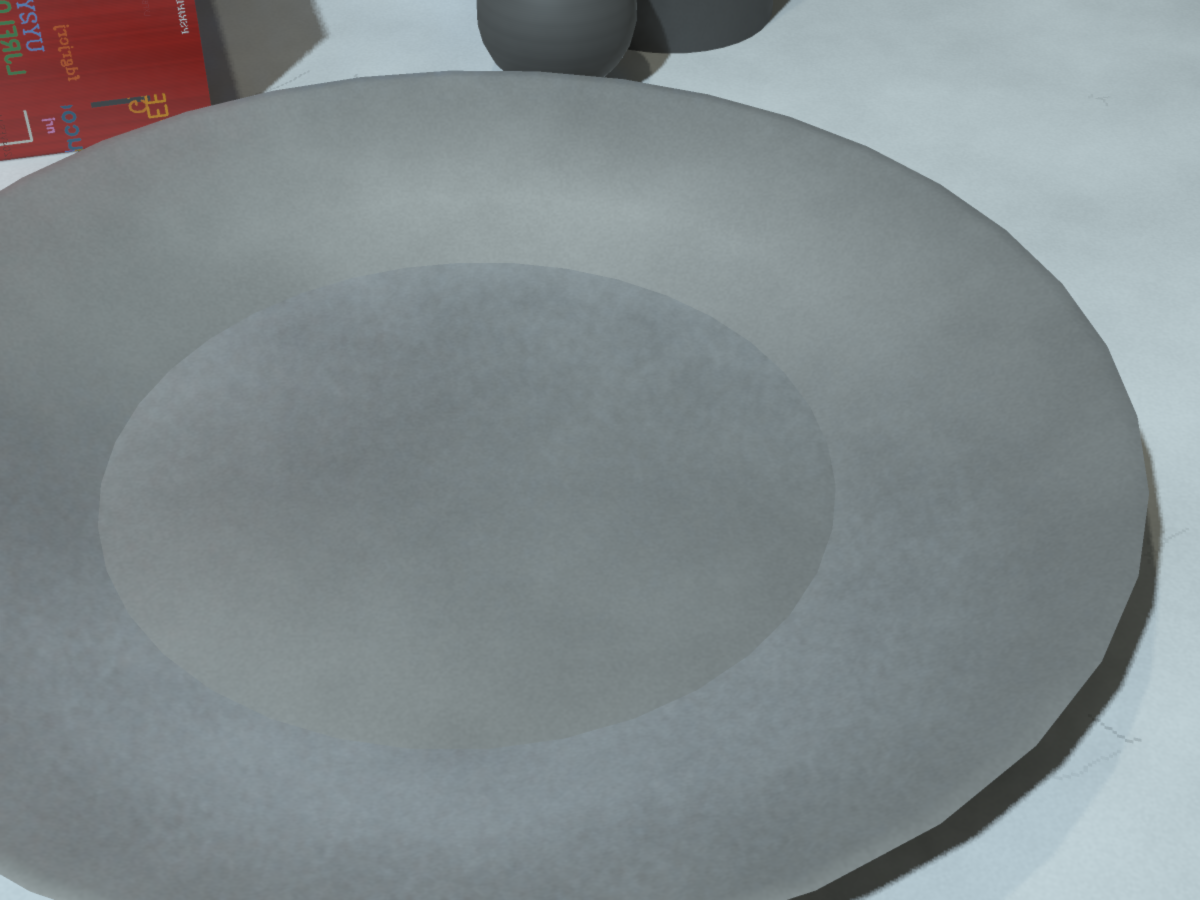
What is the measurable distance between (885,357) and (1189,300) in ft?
0.261

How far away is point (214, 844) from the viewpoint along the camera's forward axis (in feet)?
0.688

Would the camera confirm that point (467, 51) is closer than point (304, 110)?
No

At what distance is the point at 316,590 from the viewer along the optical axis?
0.863ft

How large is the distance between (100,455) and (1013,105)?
24.4cm

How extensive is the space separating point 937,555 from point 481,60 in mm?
215

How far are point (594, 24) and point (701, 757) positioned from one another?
0.209 m

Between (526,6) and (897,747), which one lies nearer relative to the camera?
(897,747)

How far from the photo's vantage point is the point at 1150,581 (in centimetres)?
27.4

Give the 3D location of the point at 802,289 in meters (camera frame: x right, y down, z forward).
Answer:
(0.041, -0.033, 0.323)

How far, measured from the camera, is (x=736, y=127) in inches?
13.71

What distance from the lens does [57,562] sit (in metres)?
0.264

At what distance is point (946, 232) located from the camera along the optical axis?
1.043 feet

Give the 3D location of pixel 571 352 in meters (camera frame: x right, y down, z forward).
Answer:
(-0.006, -0.019, 0.314)

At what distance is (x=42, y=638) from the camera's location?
24.7 cm

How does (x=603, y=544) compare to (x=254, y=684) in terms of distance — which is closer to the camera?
(x=254, y=684)

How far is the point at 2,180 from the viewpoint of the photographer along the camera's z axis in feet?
1.208
